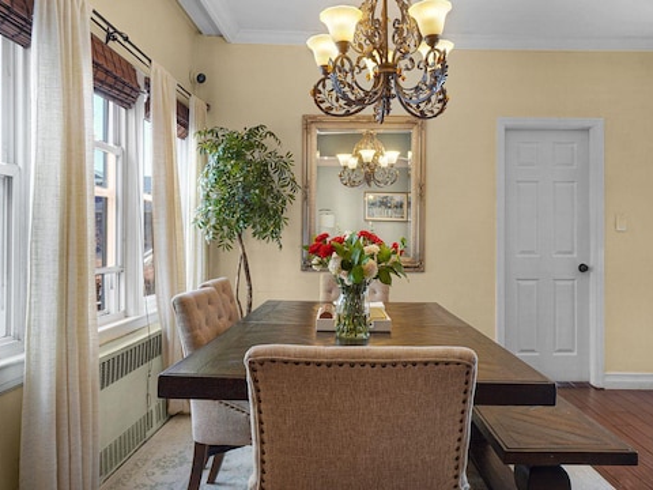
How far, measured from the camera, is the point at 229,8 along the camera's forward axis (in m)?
3.53

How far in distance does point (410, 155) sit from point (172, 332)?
2.17 m

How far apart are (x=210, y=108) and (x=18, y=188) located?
2.19 m

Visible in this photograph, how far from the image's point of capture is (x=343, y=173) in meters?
3.86

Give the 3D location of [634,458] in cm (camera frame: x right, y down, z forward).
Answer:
(98, 68, 149)

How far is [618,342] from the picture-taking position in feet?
12.3

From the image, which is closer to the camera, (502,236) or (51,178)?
(51,178)

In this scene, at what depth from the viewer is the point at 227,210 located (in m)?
3.29

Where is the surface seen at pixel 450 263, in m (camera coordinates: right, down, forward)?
(0.99, 0.15, 3.82)

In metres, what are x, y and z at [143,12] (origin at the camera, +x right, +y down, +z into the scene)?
(-1.05, -1.34, 2.90)

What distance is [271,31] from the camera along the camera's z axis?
12.6 feet

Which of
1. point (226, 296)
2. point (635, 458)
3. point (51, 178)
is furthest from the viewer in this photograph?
point (226, 296)

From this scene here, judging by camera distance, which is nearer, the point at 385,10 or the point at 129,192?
the point at 385,10

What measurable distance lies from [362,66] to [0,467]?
2155 mm

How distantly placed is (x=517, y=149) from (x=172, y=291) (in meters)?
2.86

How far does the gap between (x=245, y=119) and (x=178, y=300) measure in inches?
91.9

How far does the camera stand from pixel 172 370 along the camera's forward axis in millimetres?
1420

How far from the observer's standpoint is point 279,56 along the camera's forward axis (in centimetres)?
390

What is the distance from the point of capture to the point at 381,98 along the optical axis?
83.3 inches

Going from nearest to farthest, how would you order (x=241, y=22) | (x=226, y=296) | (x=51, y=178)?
(x=51, y=178) → (x=226, y=296) → (x=241, y=22)

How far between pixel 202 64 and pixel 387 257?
282 cm

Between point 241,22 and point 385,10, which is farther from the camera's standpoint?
point 241,22

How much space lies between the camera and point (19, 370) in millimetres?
1881
